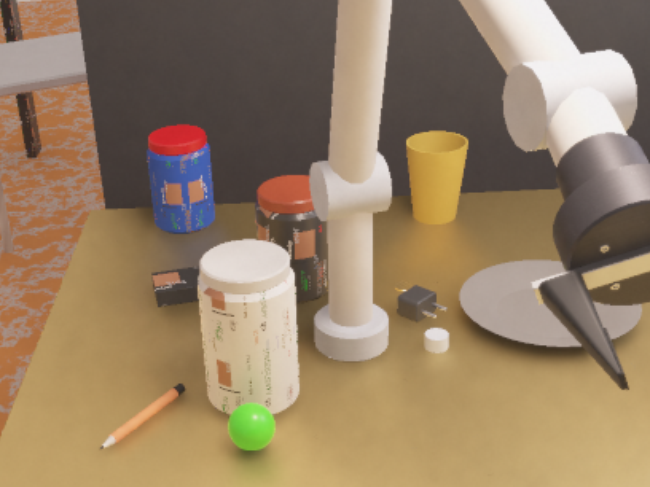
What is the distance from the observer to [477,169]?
1.534 m

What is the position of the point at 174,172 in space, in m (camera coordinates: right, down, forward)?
(-0.191, -0.090, 1.248)

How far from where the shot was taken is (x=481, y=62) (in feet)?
4.789

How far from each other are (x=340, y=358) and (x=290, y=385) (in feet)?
0.308

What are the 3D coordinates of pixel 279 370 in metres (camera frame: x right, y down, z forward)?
(-0.042, 0.117, 0.914)

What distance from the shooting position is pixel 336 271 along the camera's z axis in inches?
38.98

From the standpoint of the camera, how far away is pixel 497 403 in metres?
0.954

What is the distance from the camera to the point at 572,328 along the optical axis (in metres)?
0.548

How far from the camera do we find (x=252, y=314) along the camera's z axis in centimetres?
87.6

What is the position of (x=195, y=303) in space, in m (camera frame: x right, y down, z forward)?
(-0.149, 0.069, 1.132)

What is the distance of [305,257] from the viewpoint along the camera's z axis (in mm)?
1095

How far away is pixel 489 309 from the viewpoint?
1.093 m

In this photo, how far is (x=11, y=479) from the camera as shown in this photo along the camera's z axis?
0.855m
